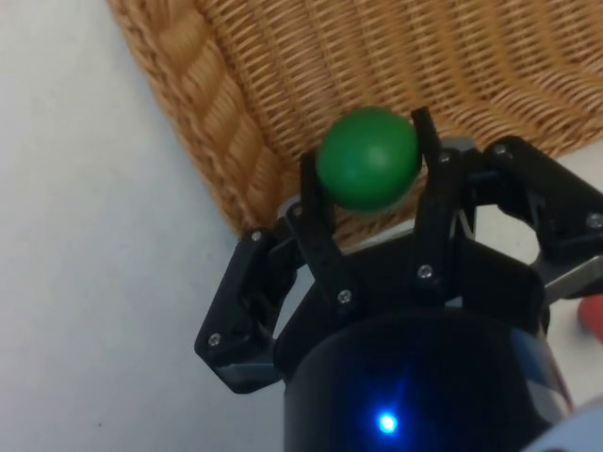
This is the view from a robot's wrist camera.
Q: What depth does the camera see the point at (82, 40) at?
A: Depth: 0.320 metres.
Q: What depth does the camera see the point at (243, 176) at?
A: Depth: 0.307 metres.
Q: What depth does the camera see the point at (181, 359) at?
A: Depth: 0.413 metres.
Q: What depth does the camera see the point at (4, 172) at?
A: Depth: 0.350 metres.
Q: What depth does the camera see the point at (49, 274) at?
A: Depth: 0.380 metres.
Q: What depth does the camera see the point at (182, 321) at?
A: Depth: 0.399 metres.
